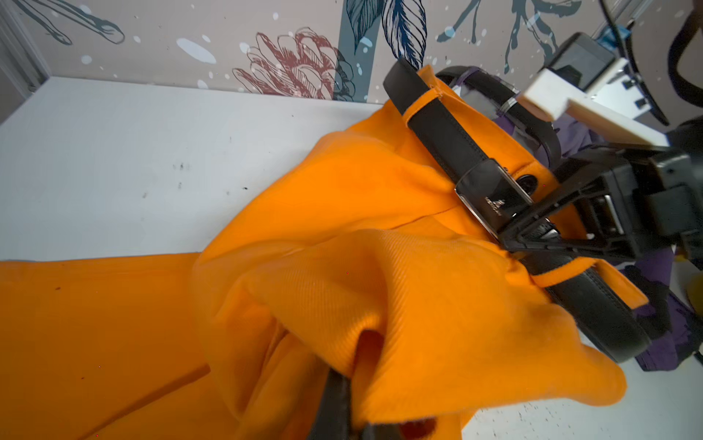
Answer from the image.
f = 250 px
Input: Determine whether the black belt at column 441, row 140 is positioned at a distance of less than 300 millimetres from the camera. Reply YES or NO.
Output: YES
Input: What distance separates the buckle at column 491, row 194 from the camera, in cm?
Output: 21.3 centimetres
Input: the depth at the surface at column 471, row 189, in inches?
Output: 8.6 inches
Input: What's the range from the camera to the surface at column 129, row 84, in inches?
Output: 17.9 inches
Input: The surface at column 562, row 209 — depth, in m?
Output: 0.175 metres
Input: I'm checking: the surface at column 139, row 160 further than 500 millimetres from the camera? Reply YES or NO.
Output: NO
